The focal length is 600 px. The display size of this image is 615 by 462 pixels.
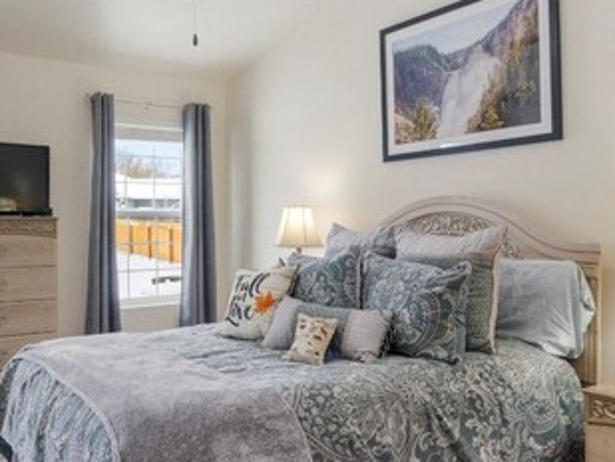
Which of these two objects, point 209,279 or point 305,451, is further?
point 209,279

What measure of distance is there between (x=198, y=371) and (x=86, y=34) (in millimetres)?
2949

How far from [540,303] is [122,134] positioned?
3.28 meters

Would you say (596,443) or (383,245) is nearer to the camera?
(596,443)

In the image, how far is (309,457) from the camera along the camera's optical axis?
1.79m

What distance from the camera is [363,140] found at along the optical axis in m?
3.99

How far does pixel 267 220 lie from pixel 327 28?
1.54 metres

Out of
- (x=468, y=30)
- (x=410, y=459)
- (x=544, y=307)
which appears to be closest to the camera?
(x=410, y=459)

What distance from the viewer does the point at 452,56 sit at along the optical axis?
3367 mm

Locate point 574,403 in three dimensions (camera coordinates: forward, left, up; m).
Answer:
(2.56, -1.07, -0.70)

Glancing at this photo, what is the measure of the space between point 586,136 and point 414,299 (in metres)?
1.17

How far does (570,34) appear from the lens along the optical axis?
2.90 meters

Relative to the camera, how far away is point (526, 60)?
3.04 meters

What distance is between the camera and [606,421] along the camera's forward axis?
2280 millimetres

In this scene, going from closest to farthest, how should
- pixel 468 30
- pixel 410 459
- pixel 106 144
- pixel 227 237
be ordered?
pixel 410 459 → pixel 468 30 → pixel 106 144 → pixel 227 237

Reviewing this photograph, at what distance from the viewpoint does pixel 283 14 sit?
4301 mm

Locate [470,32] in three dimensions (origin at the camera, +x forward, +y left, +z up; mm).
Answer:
(3286, -860, 1067)

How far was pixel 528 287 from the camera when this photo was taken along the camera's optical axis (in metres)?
2.77

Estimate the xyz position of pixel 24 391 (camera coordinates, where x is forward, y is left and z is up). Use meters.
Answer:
(2.22, 1.10, -0.62)

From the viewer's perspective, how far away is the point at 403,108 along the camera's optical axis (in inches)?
144

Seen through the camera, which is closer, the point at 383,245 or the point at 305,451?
the point at 305,451

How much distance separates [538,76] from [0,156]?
10.7 ft

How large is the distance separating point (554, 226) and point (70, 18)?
3195 mm
